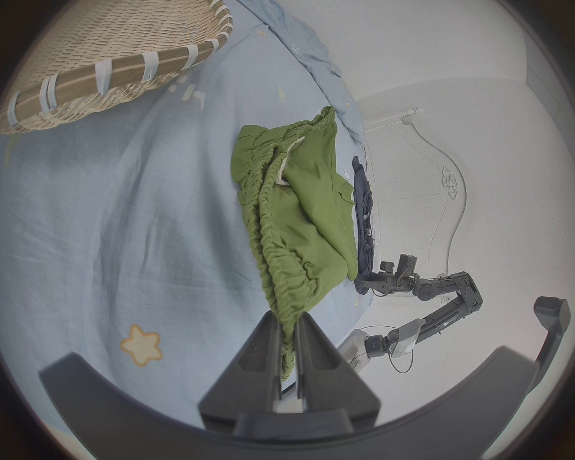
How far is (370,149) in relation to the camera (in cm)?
106.0

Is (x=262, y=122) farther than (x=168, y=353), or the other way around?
(x=262, y=122)

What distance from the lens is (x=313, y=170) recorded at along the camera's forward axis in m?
0.241

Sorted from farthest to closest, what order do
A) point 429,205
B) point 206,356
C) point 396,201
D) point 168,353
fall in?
point 396,201 > point 429,205 > point 206,356 > point 168,353

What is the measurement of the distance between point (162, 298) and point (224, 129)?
18.7 cm

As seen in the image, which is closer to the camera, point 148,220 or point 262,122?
point 148,220

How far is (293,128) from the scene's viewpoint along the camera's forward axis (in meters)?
0.180

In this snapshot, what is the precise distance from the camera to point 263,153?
0.146m

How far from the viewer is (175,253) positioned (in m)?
0.113

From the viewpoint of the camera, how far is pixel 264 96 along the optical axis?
21.8 cm

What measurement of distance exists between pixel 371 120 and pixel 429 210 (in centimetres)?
92.6

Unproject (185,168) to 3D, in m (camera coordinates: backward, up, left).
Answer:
(-0.123, 0.058, 0.095)

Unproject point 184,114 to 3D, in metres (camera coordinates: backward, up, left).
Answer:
(-0.116, 0.117, 0.105)

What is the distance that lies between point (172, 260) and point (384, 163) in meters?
1.291

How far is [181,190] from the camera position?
0.394 feet

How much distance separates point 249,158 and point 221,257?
4.26 inches

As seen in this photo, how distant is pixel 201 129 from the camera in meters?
0.134

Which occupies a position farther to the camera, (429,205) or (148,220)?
(429,205)

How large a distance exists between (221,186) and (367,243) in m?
0.630

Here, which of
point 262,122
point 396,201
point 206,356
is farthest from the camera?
point 396,201

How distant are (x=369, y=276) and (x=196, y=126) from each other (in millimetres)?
608

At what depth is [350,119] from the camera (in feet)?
2.139

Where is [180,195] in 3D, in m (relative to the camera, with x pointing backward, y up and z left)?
(-0.120, 0.031, 0.095)
